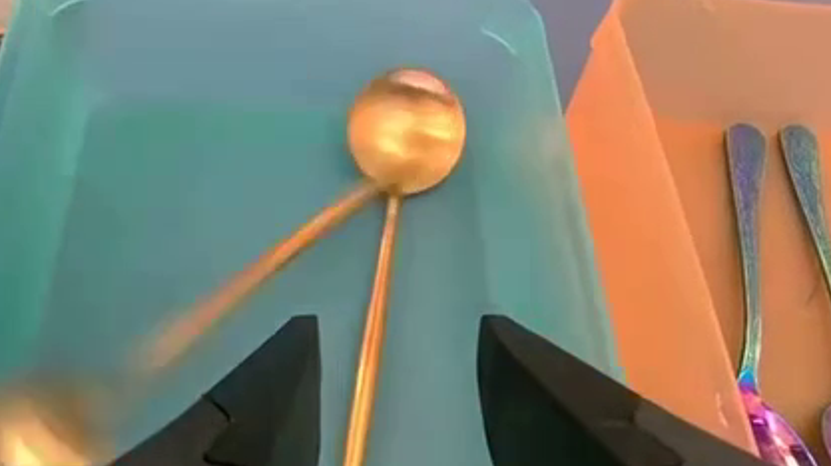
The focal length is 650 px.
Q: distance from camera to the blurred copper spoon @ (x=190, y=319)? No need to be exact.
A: 24cm.
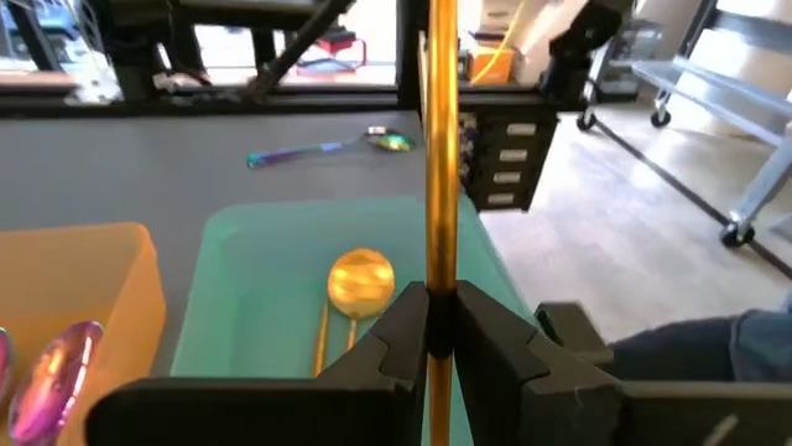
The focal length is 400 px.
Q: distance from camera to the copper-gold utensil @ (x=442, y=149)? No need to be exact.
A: 9cm.
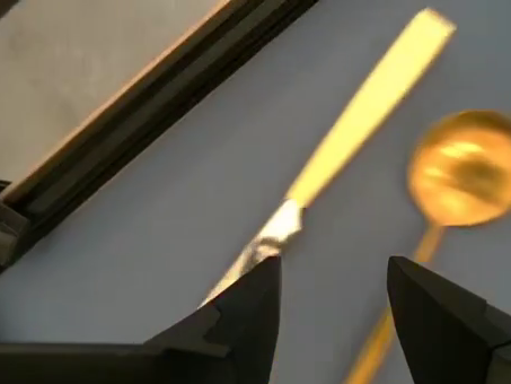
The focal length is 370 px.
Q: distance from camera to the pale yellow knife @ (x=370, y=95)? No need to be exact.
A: 18cm.
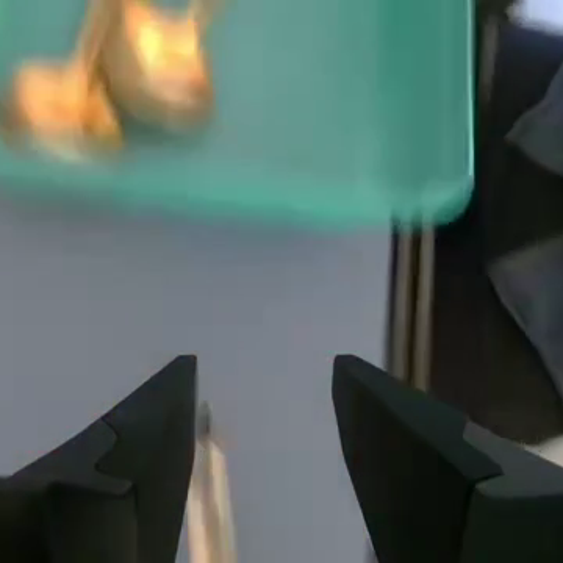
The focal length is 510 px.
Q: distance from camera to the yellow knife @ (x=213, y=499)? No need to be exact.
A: 21cm.
